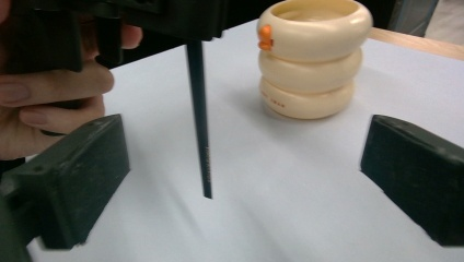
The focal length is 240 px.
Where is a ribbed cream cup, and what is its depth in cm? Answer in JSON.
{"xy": [311, 60], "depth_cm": 20.3}
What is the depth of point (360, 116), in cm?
24.8
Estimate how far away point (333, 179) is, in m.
0.195
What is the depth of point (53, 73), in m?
0.136
